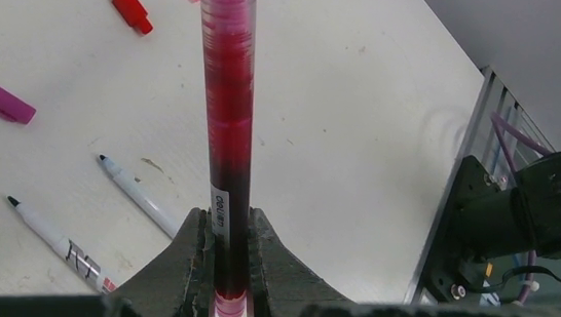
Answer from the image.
| closer one (the dark red pen at (229, 100), the red cap at (132, 9)) | the dark red pen |
| deeper of the spot at (540, 131) and the spot at (537, 232) | the spot at (540, 131) |
| the spot at (348, 212) camera distance | 392 mm |
| more distant: the spot at (525, 269) or the spot at (497, 233) | the spot at (525, 269) |
| range the dark red pen at (229, 100) to the red cap at (132, 9) | 267 mm |
| camera range to the spot at (57, 137) | 257 mm |
| the spot at (195, 24) observed depth | 359 mm |
